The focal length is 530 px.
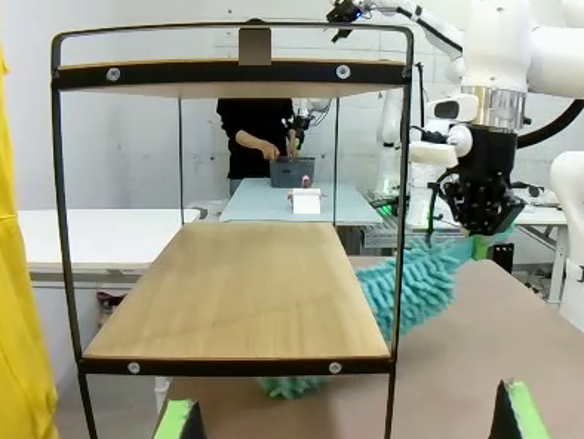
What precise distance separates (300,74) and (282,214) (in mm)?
1666

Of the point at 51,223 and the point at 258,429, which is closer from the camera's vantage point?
the point at 258,429

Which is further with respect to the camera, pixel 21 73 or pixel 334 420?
pixel 21 73

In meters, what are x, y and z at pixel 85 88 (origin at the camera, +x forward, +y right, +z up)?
(0.286, -0.118, 0.076)

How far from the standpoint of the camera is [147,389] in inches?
86.27

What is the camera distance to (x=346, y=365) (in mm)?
322

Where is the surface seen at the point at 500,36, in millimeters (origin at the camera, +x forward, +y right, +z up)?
(569, 239, 217)

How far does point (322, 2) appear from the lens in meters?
3.485

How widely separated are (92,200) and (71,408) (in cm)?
132.4

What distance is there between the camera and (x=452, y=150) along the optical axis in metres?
0.591

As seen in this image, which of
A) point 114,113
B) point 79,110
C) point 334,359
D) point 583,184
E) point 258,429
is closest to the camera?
point 334,359

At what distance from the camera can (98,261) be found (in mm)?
1042

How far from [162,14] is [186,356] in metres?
3.539

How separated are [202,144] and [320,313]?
10.909 feet

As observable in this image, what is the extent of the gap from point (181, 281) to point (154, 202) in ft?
10.831

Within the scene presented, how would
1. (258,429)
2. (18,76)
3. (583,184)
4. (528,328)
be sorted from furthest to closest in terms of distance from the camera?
1. (18,76)
2. (583,184)
3. (528,328)
4. (258,429)

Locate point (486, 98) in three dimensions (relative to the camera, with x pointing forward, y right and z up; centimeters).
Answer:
(58.9, 22.6, 14.5)

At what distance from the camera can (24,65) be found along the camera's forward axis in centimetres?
195.5

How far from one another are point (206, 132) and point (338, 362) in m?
3.398

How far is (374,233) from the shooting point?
2.040 meters

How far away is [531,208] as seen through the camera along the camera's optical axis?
221.3 cm

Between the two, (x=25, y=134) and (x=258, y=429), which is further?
(x=25, y=134)

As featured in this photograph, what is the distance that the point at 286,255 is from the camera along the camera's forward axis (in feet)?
1.789
